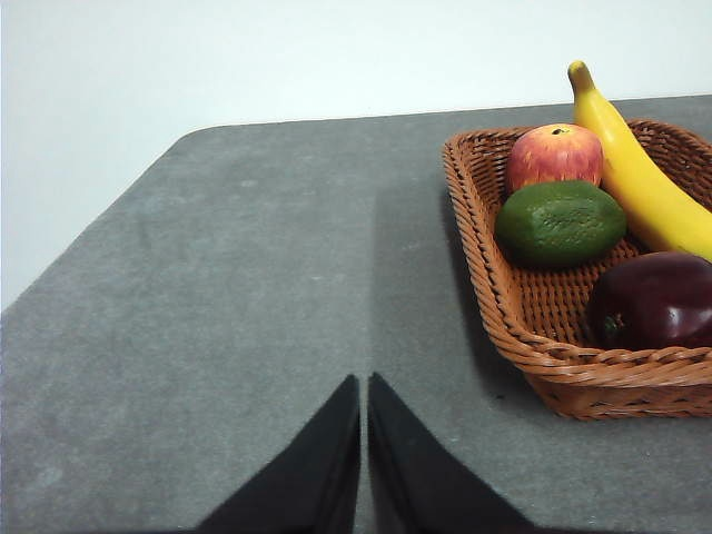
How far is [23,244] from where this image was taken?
2.622 feet

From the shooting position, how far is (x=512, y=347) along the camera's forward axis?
8.28 inches

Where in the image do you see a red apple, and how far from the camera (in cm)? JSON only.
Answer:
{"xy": [556, 155], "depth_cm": 35.9}

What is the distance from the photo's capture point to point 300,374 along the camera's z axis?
0.954ft

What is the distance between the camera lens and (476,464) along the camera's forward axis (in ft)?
0.767

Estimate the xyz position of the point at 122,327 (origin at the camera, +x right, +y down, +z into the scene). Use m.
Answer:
(-0.161, 0.040, 0.339)

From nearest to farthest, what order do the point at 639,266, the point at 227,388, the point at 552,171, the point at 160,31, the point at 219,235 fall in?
the point at 639,266 < the point at 227,388 < the point at 552,171 < the point at 219,235 < the point at 160,31

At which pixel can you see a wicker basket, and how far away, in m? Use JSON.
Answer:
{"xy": [506, 300], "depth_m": 0.233}

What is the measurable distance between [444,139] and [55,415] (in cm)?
48.9

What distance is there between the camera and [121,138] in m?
0.727

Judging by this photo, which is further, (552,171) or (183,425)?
(552,171)

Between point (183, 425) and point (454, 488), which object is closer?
point (454, 488)

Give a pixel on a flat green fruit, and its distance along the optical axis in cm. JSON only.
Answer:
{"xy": [561, 224], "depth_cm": 31.5}

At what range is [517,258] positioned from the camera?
1.095 ft

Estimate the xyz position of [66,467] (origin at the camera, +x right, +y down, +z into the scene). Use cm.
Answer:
(-14.6, 9.8, 24.8)

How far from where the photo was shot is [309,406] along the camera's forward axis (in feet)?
0.885

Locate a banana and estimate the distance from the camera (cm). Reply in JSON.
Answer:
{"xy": [640, 179], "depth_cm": 35.7}

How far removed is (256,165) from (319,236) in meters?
0.203

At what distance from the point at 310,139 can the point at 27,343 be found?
41.4 cm

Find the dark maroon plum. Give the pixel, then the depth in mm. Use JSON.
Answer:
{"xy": [654, 300], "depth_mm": 237}

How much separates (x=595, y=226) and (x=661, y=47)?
499 mm

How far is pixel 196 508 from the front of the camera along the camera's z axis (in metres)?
0.225
